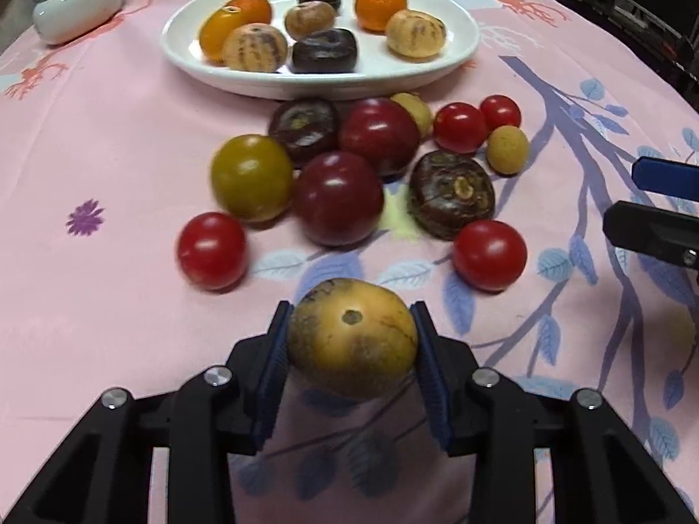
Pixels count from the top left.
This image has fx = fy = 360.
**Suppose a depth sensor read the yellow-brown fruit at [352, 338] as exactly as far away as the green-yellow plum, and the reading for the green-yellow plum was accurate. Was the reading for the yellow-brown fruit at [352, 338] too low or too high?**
Too high.

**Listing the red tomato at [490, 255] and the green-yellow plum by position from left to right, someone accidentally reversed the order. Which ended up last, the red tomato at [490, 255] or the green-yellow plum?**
The green-yellow plum.

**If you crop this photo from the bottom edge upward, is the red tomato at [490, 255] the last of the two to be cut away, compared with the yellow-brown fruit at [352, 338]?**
Yes.

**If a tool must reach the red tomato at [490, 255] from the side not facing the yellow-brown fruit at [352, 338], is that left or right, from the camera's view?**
Right.

